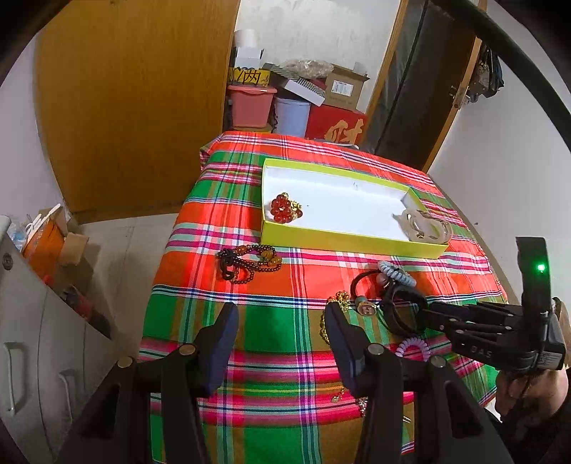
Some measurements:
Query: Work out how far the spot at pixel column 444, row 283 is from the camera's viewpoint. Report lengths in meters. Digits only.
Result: 0.259
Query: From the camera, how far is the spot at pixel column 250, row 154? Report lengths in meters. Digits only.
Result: 0.382
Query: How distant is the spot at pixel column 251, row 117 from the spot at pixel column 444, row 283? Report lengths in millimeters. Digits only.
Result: 986
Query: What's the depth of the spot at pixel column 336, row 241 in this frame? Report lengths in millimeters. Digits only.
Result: 241
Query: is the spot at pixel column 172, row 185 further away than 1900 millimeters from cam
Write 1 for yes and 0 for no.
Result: 0
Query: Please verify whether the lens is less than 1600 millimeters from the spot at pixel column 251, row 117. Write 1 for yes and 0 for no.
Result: 1
